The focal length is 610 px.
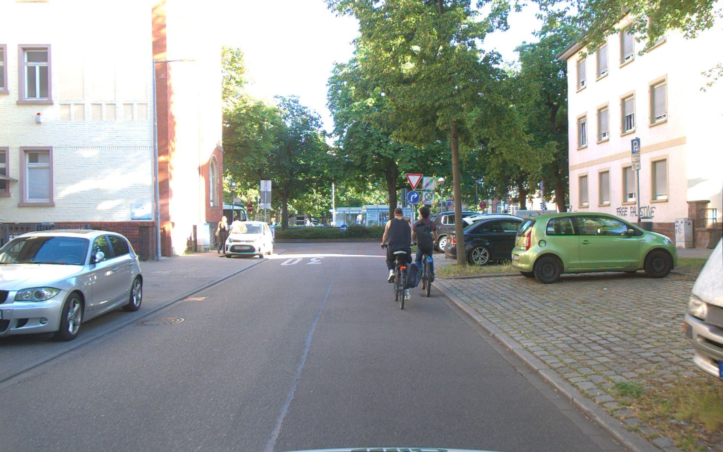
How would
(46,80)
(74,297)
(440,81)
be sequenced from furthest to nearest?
(46,80) → (440,81) → (74,297)

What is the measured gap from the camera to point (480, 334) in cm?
849

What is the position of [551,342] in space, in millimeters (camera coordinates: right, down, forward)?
(2254, 1403, 7455)

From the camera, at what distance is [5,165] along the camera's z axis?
82.3ft

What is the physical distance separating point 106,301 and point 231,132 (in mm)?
29233

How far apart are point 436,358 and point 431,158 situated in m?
39.5

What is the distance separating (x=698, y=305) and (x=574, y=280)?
907 centimetres

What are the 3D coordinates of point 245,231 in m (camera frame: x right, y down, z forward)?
(-5.23, 0.37, 26.09)

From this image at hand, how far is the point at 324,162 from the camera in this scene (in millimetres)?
44561

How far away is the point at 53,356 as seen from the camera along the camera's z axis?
746 centimetres

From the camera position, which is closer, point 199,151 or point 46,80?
point 46,80

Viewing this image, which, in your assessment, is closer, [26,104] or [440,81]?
[440,81]

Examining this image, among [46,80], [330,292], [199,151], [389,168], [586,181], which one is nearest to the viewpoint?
[330,292]

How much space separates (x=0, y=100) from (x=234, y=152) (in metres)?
16.2

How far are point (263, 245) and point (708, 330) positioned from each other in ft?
73.1

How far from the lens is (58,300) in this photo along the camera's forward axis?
7915mm

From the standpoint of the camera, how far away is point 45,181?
25174 millimetres

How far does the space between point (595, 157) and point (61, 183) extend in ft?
82.1

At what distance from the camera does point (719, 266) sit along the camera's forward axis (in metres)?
4.54

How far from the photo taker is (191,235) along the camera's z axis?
1097 inches

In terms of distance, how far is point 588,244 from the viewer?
522 inches

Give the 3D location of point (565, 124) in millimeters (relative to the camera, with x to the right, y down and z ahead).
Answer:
(13212, -6240, 40574)
